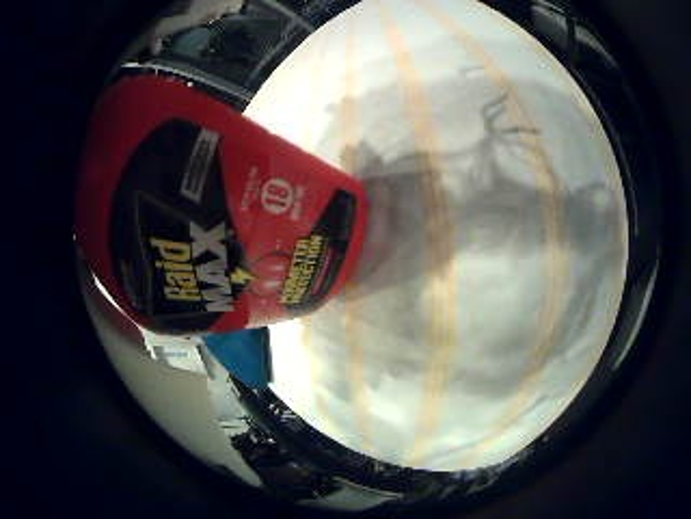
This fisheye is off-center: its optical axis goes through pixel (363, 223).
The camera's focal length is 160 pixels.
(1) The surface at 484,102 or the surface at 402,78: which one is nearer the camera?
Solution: the surface at 484,102
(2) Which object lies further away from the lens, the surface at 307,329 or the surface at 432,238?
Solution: the surface at 307,329
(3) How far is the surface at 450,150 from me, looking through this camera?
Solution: 9.2 centimetres
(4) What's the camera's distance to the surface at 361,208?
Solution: 10.9 centimetres
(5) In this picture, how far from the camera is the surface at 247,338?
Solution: 15.5 centimetres
